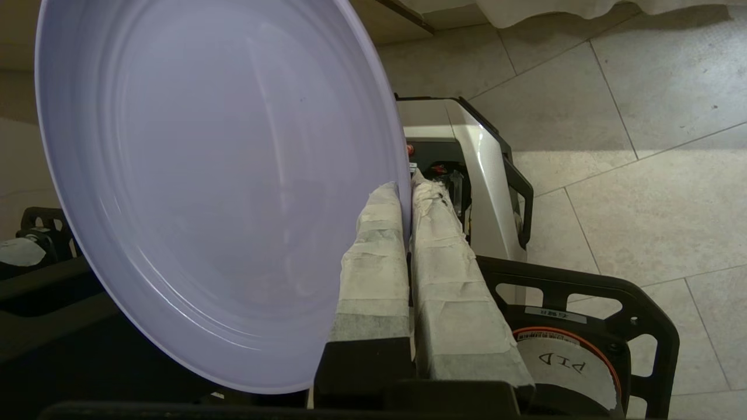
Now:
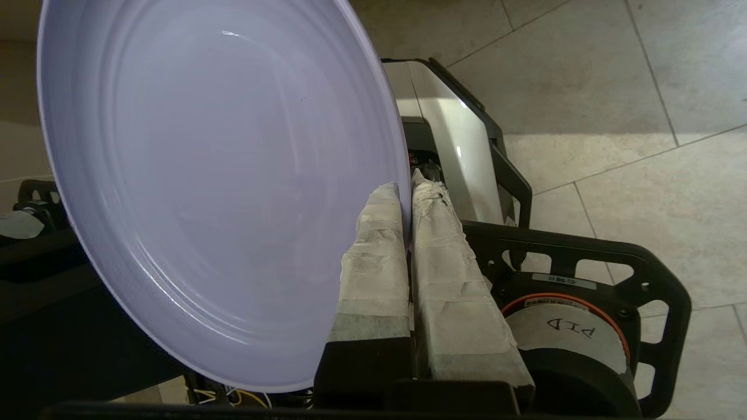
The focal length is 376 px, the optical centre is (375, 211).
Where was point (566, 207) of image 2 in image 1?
[559, 206]
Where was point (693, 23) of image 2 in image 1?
[642, 73]
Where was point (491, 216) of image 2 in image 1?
[504, 209]
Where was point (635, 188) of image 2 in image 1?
[609, 190]
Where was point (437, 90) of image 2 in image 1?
[465, 118]
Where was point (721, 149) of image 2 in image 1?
[668, 161]
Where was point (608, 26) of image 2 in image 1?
[585, 74]
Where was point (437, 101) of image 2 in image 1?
[466, 127]
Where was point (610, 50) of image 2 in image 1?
[587, 90]
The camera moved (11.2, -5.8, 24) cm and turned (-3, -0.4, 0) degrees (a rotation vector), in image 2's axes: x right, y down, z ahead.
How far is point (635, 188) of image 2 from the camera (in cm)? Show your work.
Same point in image 1: (609, 190)
Lens distortion: small
With the camera's turn undone = (609, 190) rotated by (3, 0.4, 0) degrees = (614, 170)
Parallax in x = 614 − 635 = -21 px
Pixels from centre = 614 − 375 = 239 px
Depth = (focal length × move right − pixels from centre × move ahead) ÷ parallax = (376 × 11.2 − 239 × 24) ÷ (-21) = (4211.2 − 5736) ÷ (-21) = -1524.8 ÷ (-21) = 72.6 cm
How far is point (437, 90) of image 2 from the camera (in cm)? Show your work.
Same point in image 1: (465, 118)
Lens distortion: small
With the camera's turn undone = (465, 118) rotated by (3, 0.4, 0) degrees = (469, 97)
Parallax in x = 469 − 437 = 32 px
Pixels from centre = 469 − 375 = 94 px
Depth = (focal length × move right − pixels from centre × move ahead) ÷ parallax = (376 × 11.2 − 94 × 24) ÷ 32 = (4211.2 − 2256) ÷ 32 = 1955.2 ÷ 32 = 61.1 cm
